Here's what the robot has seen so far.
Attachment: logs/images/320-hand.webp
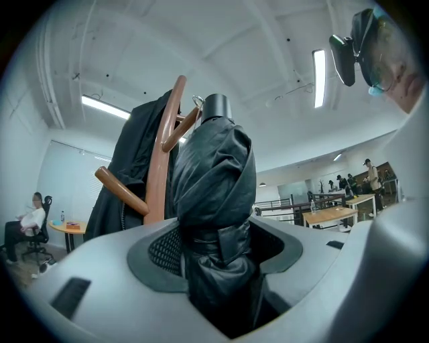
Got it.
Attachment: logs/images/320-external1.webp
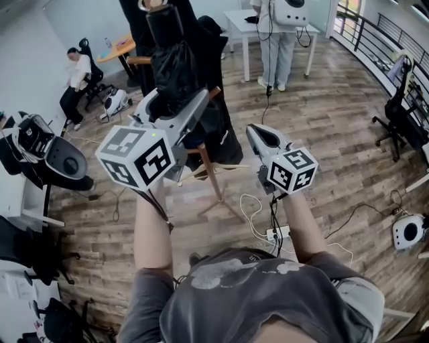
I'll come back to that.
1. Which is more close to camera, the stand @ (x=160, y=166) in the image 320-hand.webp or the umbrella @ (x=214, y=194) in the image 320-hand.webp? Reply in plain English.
The umbrella, by the look of it.
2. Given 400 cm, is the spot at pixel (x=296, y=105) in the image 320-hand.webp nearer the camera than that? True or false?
True.
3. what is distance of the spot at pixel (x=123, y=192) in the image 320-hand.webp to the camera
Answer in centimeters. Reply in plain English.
I'd estimate 10.8 cm.
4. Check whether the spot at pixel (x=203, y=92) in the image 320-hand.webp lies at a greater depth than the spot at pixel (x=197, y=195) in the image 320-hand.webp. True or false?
True.
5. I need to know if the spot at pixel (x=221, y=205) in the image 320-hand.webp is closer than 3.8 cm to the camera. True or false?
False.
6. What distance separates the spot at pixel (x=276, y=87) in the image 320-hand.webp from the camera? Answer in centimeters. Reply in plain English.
198.2 cm or so.
